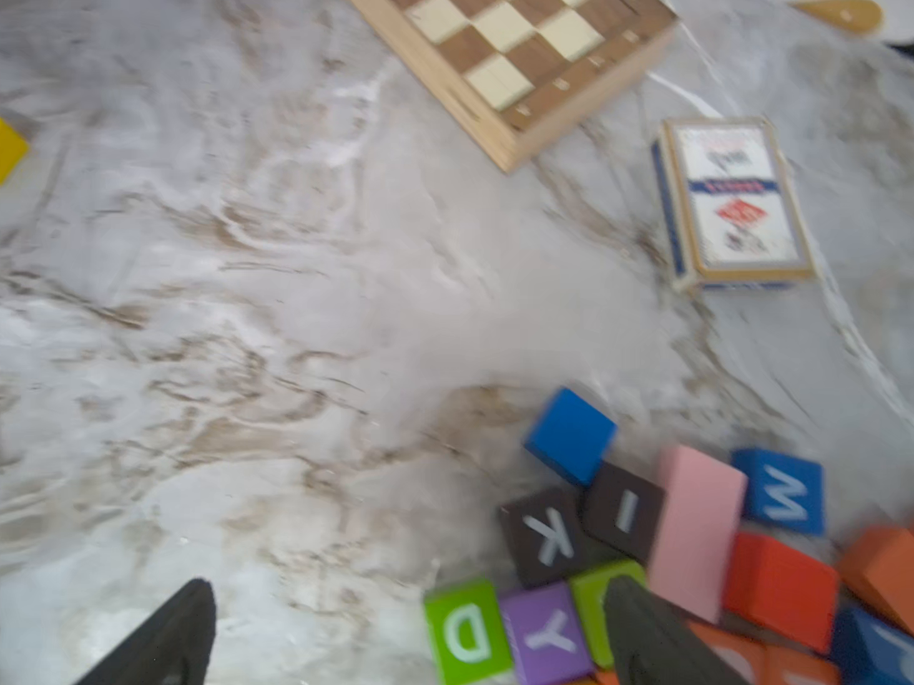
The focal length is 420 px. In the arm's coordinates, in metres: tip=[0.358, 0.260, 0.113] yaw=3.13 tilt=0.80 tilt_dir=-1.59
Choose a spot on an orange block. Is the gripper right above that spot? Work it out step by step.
Orange block: at (892, 573)
Going straight down, the gripper lands at: (412, 561)
Gap right in the picture ~ 0.197 m
Gap up in the picture ~ -0.002 m
Picture right, in the arm's axes = (cos(yaw), sin(yaw)) = (cos(3.13), sin(3.13)) = (-1.000, 0.012)
Picture up, in the arm's axes = (-sin(yaw), cos(yaw)) = (-0.012, -1.000)
Move = gap right * picture right + gap up * picture up = 0.197 * (-1.000, 0.012) + (-0.002) * (-0.012, -1.000) = (-0.197, 0.004) m
New position = tip + move = (0.358, 0.260) + (-0.197, 0.004) = (0.161, 0.264) m
Distance to move = sqrt((-0.197)**2 + 0.004**2) = 0.197 m
Lined up (within 0.02 m)? 0.197 >= 0.02, so no
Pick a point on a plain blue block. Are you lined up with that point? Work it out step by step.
Plain blue block: at (567, 440)
Going straight down, the gripper lands at: (412, 561)
Gap right in the picture ~ 0.068 m
Gap up in the picture ~ 0.048 m
Picture right, in the arm's axes = (cos(yaw), sin(yaw)) = (cos(3.13), sin(3.13)) = (-1.000, 0.012)
Picture up, in the arm's axes = (-sin(yaw), cos(yaw)) = (-0.012, -1.000)
Move = gap right * picture right + gap up * picture up = 0.068 * (-1.000, 0.012) + 0.048 * (-0.012, -1.000) = (-0.069, -0.047) m
New position = tip + move = (0.358, 0.260) + (-0.069, -0.047) = (0.289, 0.213) m
Distance to move = sqrt((-0.069)**2 + (-0.047)**2) = 0.083 m
Lined up (within 0.02 m)? 0.083 >= 0.02, so no
